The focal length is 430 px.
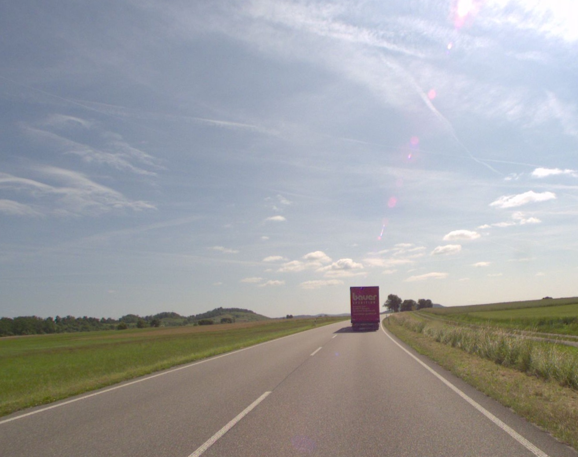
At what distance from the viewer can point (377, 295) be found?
35593mm

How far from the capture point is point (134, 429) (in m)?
5.81

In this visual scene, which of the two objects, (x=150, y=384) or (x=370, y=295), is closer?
(x=150, y=384)

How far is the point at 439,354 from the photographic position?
14.2m

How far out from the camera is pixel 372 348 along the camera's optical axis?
59.0 feet

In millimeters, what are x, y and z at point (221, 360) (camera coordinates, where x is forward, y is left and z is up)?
(15265, 2408, -4655)

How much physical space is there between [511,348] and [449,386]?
4.56m

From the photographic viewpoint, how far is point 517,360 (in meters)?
10.6

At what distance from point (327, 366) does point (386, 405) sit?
5.58 metres

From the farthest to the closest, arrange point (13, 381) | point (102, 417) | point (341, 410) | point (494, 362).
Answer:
point (13, 381) → point (494, 362) → point (102, 417) → point (341, 410)

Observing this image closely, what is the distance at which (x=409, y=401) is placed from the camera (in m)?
6.75

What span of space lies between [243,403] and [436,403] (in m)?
3.34

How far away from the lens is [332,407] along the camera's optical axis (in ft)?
21.8

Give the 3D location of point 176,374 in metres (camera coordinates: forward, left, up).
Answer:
(11.77, 3.05, -3.96)

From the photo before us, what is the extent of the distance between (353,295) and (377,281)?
247 cm

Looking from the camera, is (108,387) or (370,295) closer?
(108,387)

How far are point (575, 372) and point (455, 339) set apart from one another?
11.0m

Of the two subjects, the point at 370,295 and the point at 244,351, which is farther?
the point at 370,295

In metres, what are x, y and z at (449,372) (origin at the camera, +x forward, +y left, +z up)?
(10.07, -4.10, -3.56)

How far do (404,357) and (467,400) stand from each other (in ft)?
25.4

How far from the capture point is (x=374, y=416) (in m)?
5.87

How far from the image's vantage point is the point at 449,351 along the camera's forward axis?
50.1ft

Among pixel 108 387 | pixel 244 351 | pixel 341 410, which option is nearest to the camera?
pixel 341 410
